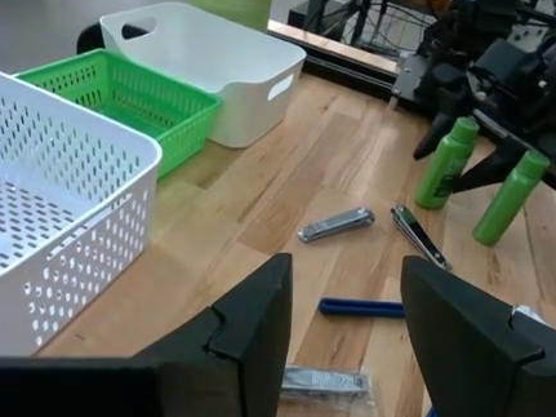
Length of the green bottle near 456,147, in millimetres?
It's about 100 millimetres long.

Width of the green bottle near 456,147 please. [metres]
Just about 0.033 metres.

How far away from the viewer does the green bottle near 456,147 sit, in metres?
0.399 metres from the camera.

